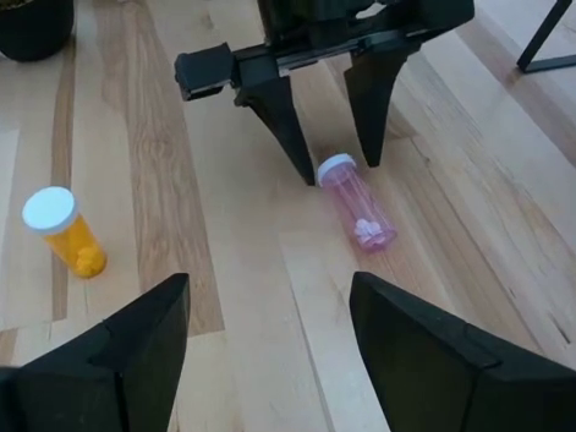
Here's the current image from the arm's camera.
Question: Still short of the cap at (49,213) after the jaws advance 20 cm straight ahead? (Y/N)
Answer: N

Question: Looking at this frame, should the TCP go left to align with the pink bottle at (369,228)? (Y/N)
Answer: N

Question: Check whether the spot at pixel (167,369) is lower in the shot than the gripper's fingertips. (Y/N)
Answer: Y

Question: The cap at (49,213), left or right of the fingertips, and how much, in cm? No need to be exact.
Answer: 10 left

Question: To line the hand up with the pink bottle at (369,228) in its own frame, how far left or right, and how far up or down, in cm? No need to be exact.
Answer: 7 right, 4 down

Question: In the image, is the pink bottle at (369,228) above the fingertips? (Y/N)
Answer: Y

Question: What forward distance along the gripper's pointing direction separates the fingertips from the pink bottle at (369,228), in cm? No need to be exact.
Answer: 14

